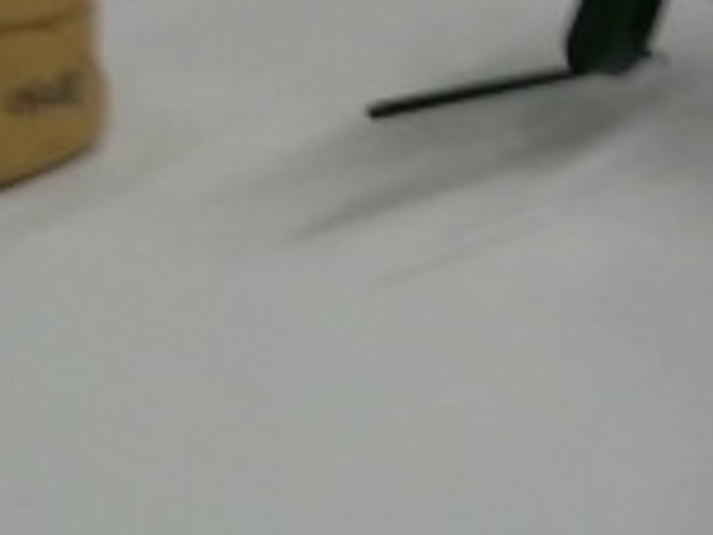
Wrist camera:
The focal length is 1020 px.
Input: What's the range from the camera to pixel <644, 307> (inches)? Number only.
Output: 13.1
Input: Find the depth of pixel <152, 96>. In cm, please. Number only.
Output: 44.4
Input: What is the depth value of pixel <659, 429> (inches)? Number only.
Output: 11.1
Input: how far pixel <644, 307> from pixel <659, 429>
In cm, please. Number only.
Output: 6.0
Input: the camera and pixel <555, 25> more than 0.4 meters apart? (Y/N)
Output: Y
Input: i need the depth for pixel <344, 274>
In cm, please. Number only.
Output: 33.6
